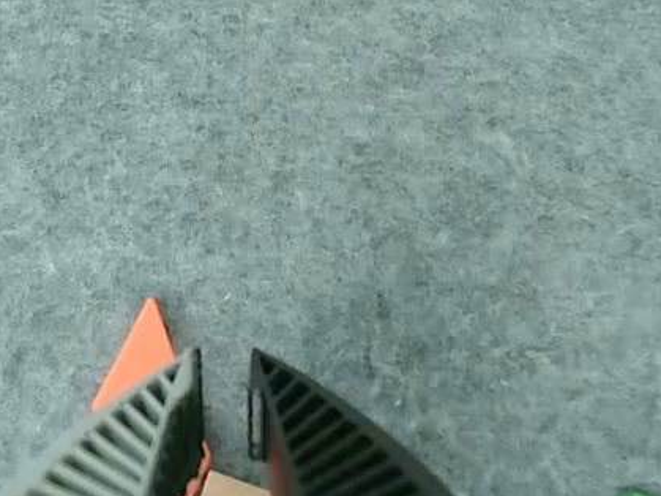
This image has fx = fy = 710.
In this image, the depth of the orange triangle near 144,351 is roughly 186 mm.
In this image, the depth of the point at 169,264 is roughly 209 mm.
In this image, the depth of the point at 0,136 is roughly 219 mm.
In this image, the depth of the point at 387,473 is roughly 96 mm.
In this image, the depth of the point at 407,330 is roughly 212 mm.
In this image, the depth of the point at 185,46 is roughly 244 mm.
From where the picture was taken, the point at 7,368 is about 189 mm away.
